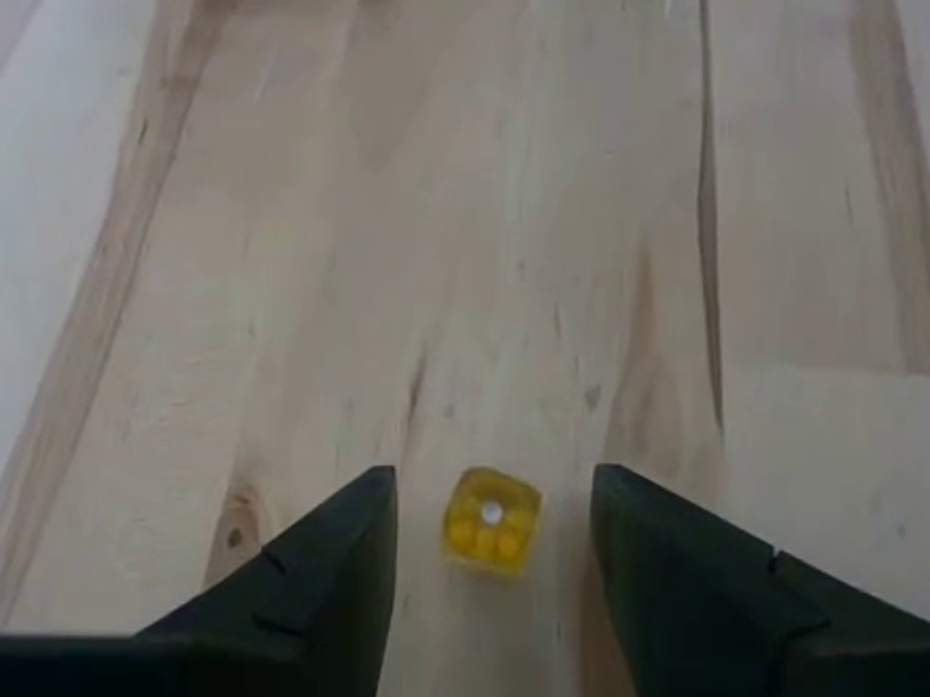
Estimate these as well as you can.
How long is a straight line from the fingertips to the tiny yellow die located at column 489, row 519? 0.005 metres
